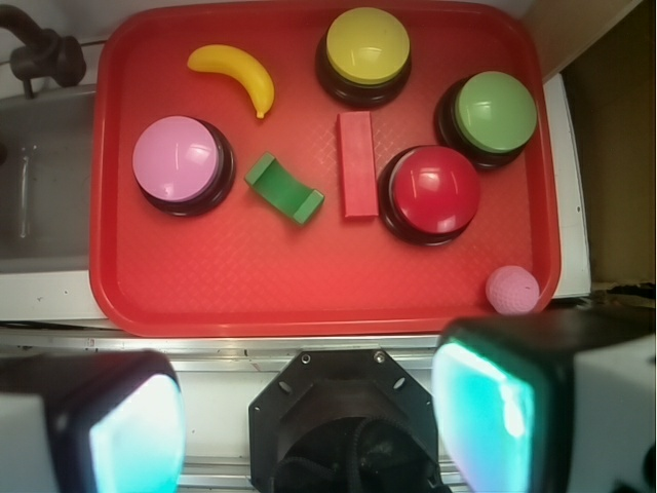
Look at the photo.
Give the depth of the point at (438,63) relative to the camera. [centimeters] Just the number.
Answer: 30.3
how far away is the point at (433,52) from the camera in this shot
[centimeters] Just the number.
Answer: 30.4
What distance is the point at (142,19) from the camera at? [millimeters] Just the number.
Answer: 297
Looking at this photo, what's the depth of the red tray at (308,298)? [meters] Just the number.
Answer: 0.292
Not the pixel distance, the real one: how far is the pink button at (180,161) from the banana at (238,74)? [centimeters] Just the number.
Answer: 9.7
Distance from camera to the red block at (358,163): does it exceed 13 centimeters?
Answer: yes
